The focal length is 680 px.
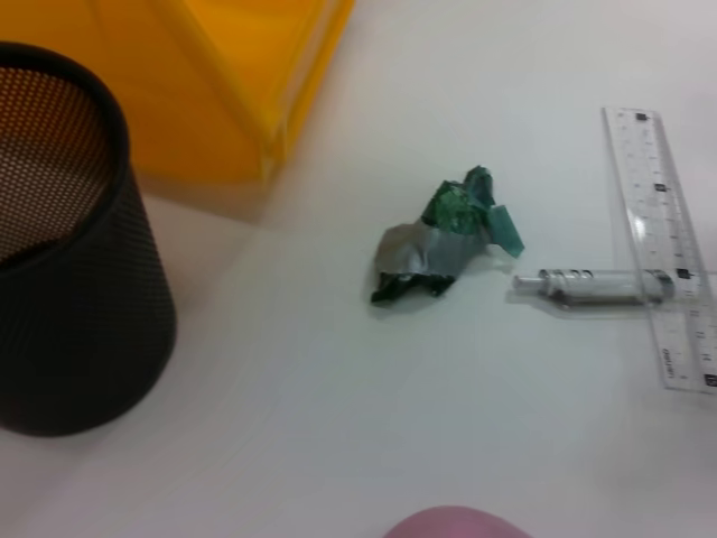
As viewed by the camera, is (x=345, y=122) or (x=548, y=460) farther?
(x=345, y=122)

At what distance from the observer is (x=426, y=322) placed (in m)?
0.274

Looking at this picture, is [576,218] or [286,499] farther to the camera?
[576,218]

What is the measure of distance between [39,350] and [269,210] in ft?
0.424

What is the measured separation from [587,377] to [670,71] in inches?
7.56

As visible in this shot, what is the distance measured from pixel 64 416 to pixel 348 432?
0.316 feet

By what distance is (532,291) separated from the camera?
0.285m

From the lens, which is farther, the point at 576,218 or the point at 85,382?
the point at 576,218

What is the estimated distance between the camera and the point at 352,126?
1.073ft

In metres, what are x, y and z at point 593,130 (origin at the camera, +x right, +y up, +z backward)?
(0.118, 0.070, -0.337)

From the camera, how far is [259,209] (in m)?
0.297

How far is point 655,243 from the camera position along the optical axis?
0.984ft

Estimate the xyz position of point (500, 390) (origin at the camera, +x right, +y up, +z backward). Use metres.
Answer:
(0.057, -0.045, -0.261)

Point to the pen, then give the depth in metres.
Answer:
(593, 286), 0.280 metres

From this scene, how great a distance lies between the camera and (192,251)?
0.930ft

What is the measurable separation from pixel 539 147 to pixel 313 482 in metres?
0.191

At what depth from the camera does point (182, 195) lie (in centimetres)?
29.8

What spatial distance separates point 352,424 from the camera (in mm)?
249

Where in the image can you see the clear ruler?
(661,240)
